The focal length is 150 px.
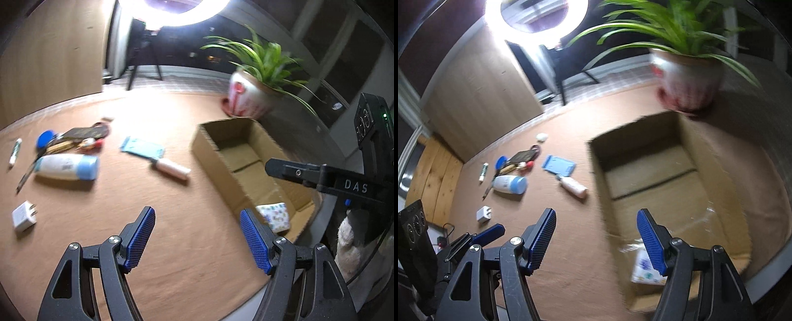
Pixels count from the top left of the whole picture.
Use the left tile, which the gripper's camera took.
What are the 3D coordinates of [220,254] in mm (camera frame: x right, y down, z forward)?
(36, 132, 206)

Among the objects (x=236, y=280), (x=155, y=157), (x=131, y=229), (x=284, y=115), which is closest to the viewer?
(x=131, y=229)

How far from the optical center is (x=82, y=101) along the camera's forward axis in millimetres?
295

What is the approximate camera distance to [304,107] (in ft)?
3.735

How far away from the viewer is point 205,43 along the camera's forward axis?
48.6 centimetres

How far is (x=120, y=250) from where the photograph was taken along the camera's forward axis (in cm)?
6.6

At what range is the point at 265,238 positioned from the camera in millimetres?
75

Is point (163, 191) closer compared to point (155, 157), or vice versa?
point (163, 191)

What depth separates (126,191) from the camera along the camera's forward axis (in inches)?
8.52

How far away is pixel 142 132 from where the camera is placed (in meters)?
0.296

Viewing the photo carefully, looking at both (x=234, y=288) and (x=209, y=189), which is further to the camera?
(x=209, y=189)

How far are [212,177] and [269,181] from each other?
151mm

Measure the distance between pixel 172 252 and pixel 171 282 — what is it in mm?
45

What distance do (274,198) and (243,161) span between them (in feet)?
0.352

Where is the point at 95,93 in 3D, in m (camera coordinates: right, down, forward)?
(-0.298, -0.218, 0.328)

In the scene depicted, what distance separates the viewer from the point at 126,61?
0.386m

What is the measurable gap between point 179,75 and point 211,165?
46.8cm
